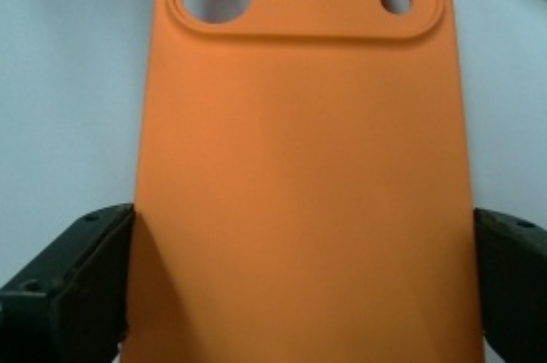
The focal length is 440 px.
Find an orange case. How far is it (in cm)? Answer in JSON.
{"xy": [306, 316], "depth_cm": 7.8}
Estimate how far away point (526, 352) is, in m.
0.069
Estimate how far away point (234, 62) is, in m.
0.090
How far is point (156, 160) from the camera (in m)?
0.086
